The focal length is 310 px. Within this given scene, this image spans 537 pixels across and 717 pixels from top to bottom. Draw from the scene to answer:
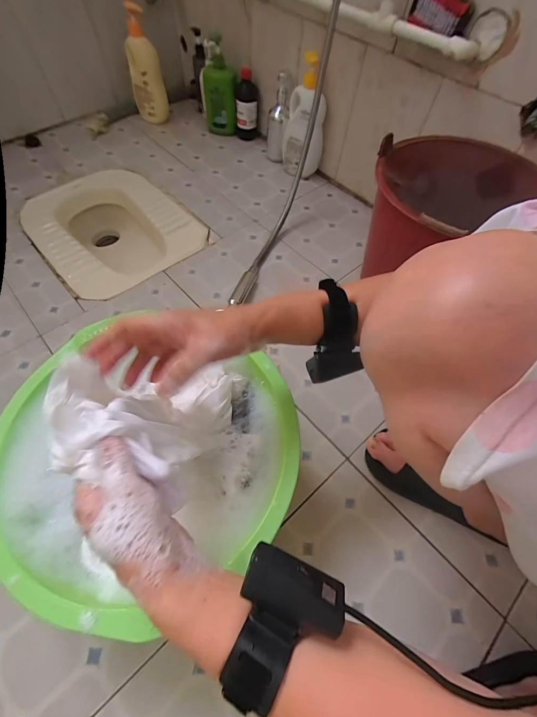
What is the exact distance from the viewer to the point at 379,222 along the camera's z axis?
0.593m

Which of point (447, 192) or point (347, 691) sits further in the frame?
point (447, 192)

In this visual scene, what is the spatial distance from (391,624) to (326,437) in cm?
27.7

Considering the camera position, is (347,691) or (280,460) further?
(280,460)

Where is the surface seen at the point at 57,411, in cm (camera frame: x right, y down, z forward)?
(-18.9, 4.8, 27.5)

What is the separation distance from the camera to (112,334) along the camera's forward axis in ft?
0.962

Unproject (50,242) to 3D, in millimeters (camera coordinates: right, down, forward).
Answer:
(-557, -293, 795)

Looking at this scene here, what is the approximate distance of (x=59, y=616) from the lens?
289 mm

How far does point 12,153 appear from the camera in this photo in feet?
3.103

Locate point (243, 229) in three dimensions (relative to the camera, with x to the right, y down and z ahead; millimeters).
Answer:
(-67, -346, 852)

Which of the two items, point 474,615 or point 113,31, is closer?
point 474,615

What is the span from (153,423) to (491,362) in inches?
11.54

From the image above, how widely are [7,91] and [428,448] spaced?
143.9 cm

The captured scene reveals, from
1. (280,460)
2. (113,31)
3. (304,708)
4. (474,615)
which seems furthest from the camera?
(113,31)

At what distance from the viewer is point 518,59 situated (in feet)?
1.871

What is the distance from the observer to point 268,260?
78.1 cm

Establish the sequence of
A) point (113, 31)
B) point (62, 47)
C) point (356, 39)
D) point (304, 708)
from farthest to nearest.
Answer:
point (113, 31) > point (62, 47) > point (356, 39) > point (304, 708)

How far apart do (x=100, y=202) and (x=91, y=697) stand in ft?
3.586

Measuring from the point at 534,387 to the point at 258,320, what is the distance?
0.707ft

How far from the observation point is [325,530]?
489 mm

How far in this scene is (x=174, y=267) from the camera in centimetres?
75.4

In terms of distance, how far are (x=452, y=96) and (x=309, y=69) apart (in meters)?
0.354

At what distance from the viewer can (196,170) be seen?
0.961 m
